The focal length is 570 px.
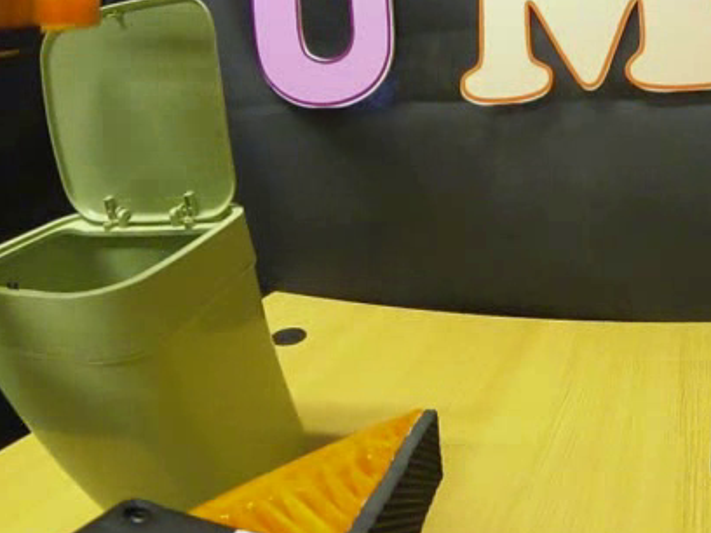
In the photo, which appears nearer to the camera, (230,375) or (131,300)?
(131,300)

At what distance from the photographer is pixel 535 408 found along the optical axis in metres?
0.54

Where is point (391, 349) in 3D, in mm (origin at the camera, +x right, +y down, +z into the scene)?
(41, 119, 710)

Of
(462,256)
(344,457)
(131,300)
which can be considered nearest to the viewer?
(344,457)

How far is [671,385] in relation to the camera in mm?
512

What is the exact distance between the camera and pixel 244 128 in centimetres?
86.4

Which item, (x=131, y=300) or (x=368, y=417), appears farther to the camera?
(x=368, y=417)

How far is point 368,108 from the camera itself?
74.3 centimetres

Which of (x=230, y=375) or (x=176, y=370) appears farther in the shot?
(x=230, y=375)

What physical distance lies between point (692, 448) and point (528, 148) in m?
0.44

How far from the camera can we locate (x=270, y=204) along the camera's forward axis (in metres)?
0.90

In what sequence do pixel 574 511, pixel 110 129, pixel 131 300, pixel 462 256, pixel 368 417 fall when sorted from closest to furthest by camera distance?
pixel 131 300
pixel 574 511
pixel 110 129
pixel 368 417
pixel 462 256

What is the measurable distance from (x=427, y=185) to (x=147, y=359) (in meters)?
0.52

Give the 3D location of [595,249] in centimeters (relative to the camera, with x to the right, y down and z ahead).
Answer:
(30.0, -1.9, 65.4)

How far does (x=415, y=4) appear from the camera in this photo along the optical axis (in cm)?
65.1

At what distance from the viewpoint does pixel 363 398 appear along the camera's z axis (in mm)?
617

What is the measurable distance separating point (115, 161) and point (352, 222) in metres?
0.42

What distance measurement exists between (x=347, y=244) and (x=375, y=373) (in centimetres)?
26.5

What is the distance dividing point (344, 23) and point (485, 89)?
0.24 m

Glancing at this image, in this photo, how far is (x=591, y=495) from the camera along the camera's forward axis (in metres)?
0.41

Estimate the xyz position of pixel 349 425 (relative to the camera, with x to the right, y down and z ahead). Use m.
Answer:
(-0.018, 0.189, 0.572)

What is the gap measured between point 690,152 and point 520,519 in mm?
491

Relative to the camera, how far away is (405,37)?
2.216 feet
